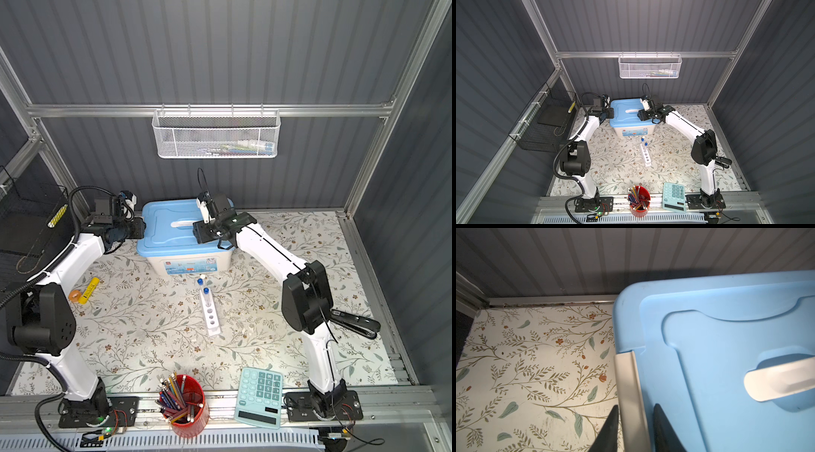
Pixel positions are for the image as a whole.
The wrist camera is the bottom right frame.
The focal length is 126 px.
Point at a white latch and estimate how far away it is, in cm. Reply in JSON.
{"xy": [626, 375], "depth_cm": 10.0}
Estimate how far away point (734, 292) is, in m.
0.150
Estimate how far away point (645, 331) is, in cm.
11.9
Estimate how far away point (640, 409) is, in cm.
9.3
